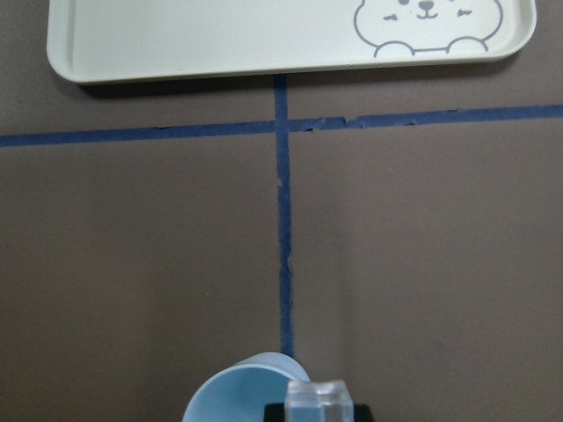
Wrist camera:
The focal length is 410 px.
Operator: Estimate how far from the lens point <247, 345> is.
A) 165 mm
B) 295 mm
Robot: B) 295 mm
Operator: Guess how far point <134, 124> is from the lens.
A) 326 mm
B) 34 mm
C) 73 mm
D) 154 mm
Robot: A) 326 mm
Operator: I'd like the distance from the camera to point <2, 104>.
A) 571 mm
B) 339 mm
Robot: B) 339 mm
Operator: Point <252, 95> is how far from the camera?
A) 321 mm
B) 582 mm
Robot: A) 321 mm
